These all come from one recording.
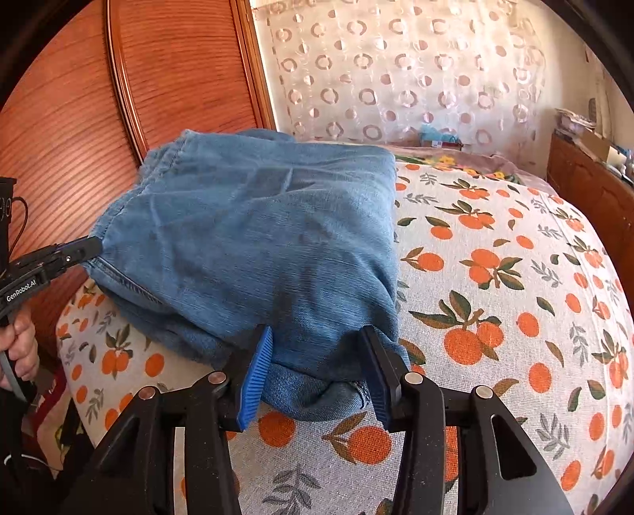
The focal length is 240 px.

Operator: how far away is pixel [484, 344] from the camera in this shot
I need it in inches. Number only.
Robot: 4.9
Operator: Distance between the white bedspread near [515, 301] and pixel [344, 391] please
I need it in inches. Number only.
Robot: 5.7
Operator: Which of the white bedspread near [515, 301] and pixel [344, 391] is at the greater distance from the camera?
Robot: white bedspread near [515, 301]
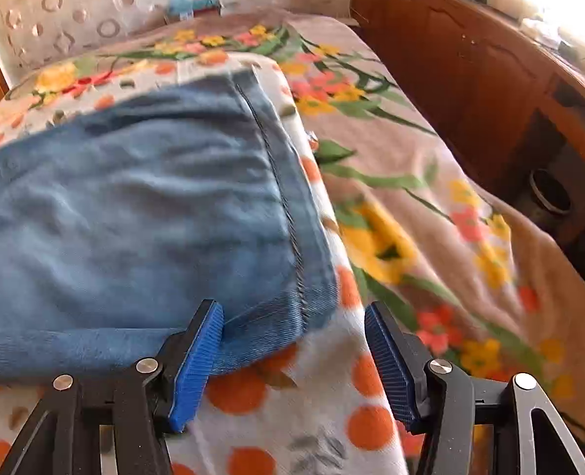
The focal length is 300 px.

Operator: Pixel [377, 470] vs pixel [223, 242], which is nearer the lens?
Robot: pixel [377, 470]
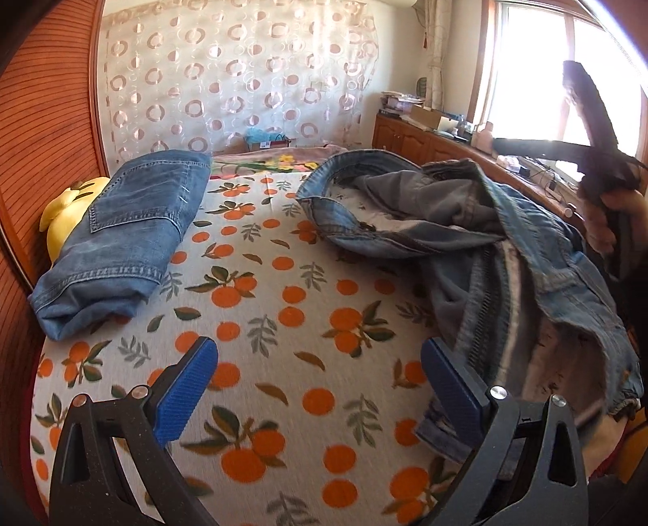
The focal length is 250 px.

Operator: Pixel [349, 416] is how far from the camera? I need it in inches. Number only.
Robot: 5.6
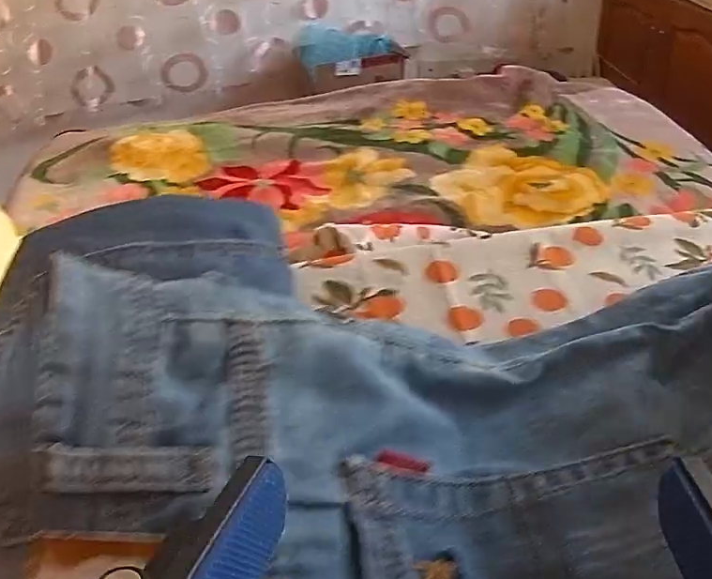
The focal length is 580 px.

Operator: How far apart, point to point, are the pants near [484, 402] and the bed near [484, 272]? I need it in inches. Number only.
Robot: 4.8
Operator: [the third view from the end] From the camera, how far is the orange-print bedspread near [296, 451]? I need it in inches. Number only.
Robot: 4.8
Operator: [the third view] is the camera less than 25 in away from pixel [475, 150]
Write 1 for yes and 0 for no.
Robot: 0
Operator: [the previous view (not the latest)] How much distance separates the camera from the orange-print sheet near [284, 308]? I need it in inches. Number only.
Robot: 8.1
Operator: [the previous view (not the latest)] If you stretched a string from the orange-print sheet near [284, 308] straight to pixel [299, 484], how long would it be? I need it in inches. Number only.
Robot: 5.4
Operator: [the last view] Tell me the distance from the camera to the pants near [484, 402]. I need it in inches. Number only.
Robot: 8.9
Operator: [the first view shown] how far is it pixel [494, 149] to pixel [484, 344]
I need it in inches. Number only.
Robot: 77.0
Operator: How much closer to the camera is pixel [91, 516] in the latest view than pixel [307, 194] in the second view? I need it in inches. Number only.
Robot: 2.0
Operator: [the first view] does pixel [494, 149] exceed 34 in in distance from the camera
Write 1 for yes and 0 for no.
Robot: 1
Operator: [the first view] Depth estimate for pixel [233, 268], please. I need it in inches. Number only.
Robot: 5.6
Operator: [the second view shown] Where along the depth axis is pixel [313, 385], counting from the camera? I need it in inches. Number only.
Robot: 5.5
